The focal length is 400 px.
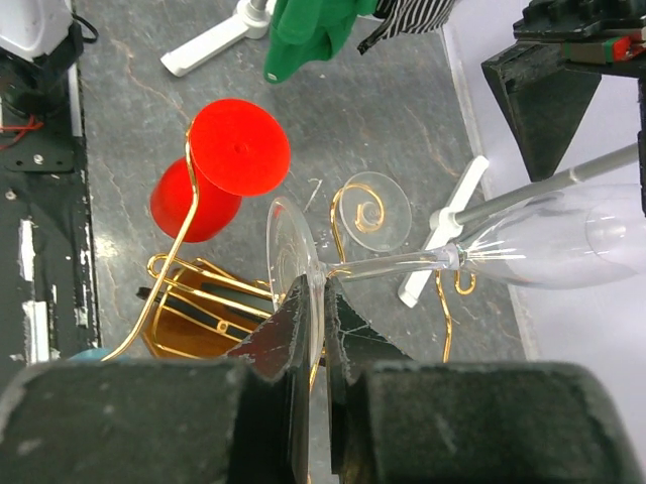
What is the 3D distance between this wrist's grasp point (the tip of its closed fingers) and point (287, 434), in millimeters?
94

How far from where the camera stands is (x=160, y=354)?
0.468 metres

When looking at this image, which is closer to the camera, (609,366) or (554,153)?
(554,153)

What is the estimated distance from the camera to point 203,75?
0.597m

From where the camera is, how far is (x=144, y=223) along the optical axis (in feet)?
1.674

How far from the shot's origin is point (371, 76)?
75.0 cm

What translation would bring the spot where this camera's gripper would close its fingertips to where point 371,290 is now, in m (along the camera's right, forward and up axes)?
(0.081, 0.485, -0.060)

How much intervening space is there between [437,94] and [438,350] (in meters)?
0.517

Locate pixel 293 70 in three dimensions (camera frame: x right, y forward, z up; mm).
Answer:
(-44, 577, 255)

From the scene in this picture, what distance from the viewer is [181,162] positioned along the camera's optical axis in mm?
352

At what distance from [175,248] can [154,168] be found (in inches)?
12.76

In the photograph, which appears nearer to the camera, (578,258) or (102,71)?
(578,258)

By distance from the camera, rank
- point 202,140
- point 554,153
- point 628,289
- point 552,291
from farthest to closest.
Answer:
point 552,291, point 628,289, point 202,140, point 554,153

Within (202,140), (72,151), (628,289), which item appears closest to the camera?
(202,140)

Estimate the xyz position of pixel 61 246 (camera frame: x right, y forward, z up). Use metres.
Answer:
(-0.310, 0.462, -0.004)

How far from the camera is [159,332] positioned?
1.550 feet

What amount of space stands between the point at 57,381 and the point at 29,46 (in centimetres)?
43.6

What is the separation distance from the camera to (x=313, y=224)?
61.7 cm

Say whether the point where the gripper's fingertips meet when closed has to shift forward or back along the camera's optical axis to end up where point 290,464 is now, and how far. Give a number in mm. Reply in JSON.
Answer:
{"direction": "back", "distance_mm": 89}

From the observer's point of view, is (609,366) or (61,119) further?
(609,366)

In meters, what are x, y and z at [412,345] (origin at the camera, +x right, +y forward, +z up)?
(0.146, 0.642, -0.167)

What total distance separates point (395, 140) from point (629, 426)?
606 mm

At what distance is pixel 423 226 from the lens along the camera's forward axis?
0.713 m

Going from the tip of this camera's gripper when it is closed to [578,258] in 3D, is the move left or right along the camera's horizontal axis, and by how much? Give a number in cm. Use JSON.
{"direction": "right", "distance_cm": 12.1}

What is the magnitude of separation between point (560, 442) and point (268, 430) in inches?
1.09

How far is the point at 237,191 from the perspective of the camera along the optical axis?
0.900 ft

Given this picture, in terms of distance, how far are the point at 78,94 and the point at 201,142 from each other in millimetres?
360
